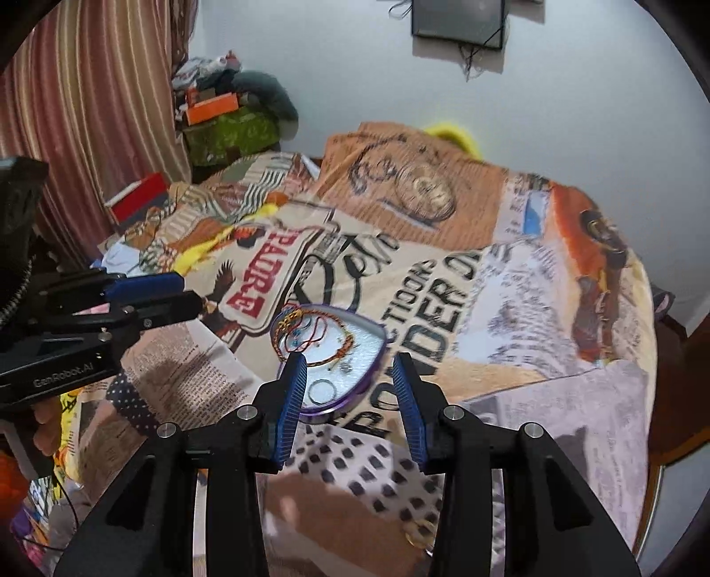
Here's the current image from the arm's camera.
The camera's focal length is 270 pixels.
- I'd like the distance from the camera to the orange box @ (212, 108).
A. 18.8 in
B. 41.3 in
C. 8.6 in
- B.
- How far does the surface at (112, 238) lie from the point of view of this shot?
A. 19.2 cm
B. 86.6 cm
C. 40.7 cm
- B.
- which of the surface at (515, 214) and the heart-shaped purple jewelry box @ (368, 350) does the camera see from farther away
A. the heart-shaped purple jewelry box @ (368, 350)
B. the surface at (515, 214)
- B.
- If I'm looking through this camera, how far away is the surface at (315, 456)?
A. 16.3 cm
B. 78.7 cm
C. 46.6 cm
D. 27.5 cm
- A.
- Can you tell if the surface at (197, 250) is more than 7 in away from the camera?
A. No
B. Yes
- B.
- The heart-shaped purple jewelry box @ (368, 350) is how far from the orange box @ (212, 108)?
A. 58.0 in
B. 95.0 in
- A.
